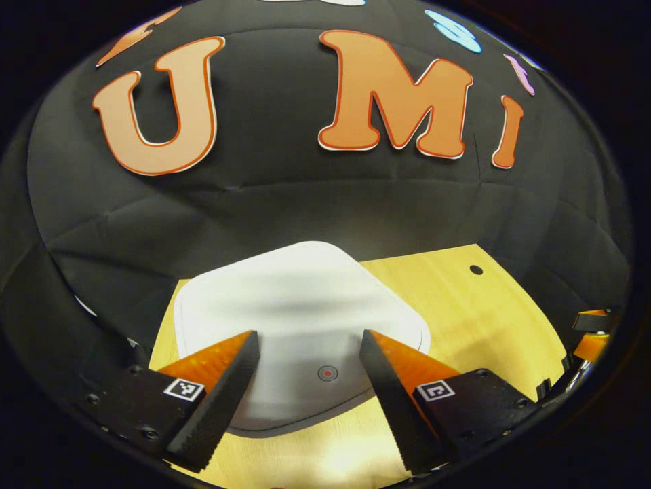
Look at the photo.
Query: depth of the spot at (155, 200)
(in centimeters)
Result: Approximately 36.2 cm.
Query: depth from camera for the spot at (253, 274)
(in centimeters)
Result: The spot at (253, 274) sits about 24.0 cm away.
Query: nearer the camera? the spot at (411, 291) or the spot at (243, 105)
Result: The spot at (243, 105) is nearer.
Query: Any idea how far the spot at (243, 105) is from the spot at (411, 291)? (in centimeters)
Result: It's about 66.5 cm.
